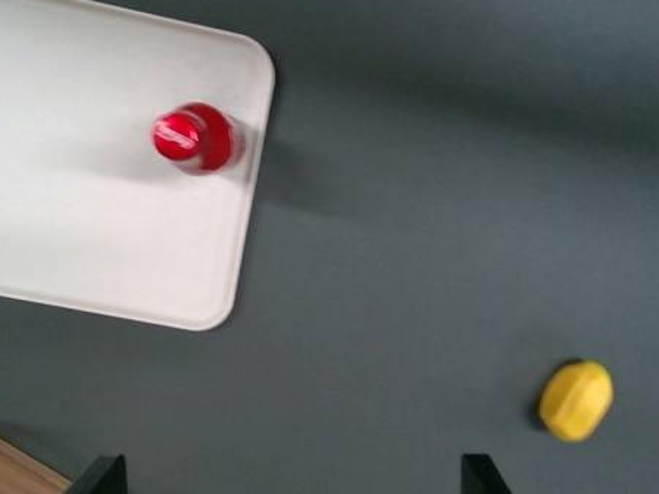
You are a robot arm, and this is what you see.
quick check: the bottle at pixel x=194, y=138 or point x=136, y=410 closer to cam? the bottle at pixel x=194, y=138
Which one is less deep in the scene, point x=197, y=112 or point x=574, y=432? point x=197, y=112
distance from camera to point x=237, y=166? around 515mm
